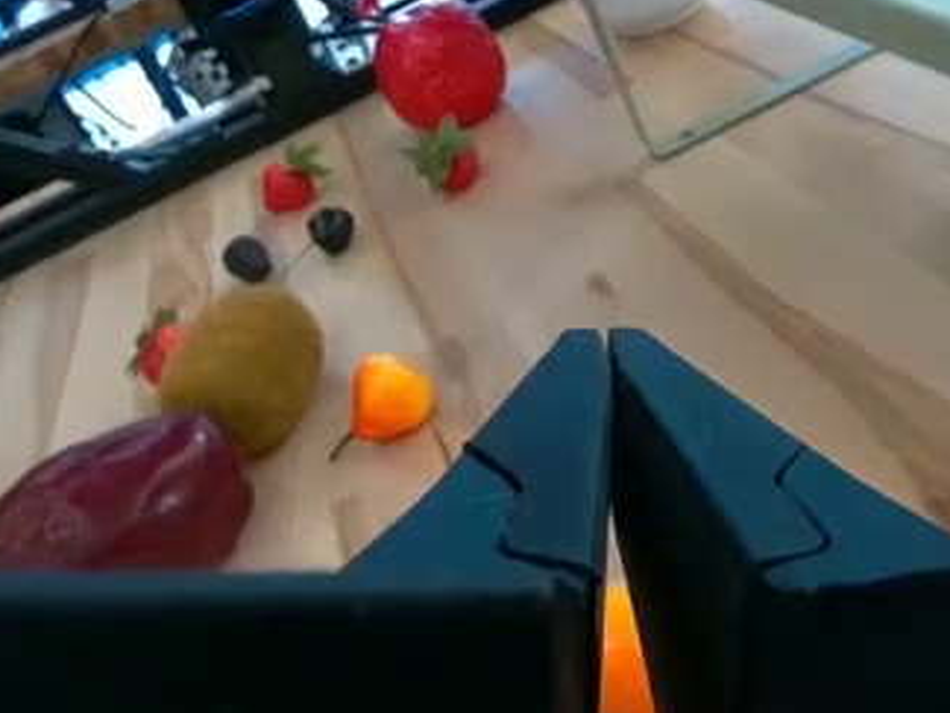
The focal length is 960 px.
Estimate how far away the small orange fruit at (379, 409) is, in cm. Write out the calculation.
Real span ≈ 2.7 cm
Endpoints: (352, 402), (423, 422)
Apparent span = sqrt((423 - 352)^2 + (422 - 402)^2) = 74 px
Distance = focal length * real span / apparent span = 960 * 2.7 / 74 = 35.0 cm
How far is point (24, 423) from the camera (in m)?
0.481
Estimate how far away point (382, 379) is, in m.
0.351
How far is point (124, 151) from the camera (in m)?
0.710
